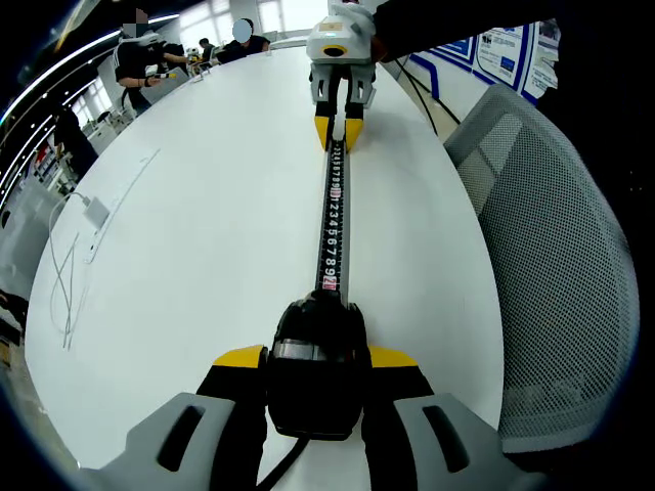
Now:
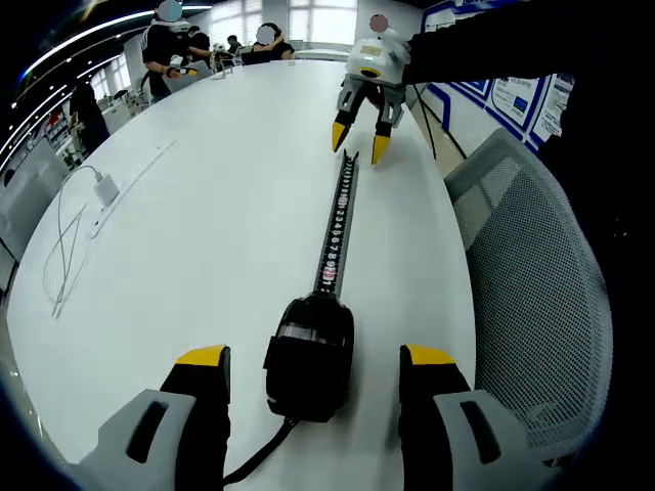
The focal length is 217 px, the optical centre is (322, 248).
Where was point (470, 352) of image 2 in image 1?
[495, 332]
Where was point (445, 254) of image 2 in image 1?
[455, 228]
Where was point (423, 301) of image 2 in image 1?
[437, 283]
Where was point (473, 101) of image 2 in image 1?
[459, 67]
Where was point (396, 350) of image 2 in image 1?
[414, 341]
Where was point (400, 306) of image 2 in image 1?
[414, 292]
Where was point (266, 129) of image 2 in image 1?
[249, 123]
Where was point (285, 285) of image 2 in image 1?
[286, 282]
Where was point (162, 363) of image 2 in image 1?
[174, 384]
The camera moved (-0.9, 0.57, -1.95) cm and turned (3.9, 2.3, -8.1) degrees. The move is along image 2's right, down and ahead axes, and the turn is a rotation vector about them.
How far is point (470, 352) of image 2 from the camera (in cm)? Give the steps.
Match in image 1: (495, 332)
Lens distortion: too large to triangulate
Depth ~ 17.5 cm
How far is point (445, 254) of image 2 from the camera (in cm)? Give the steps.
Match in image 1: (455, 228)
Lens distortion: too large to triangulate
Depth ~ 24.4 cm
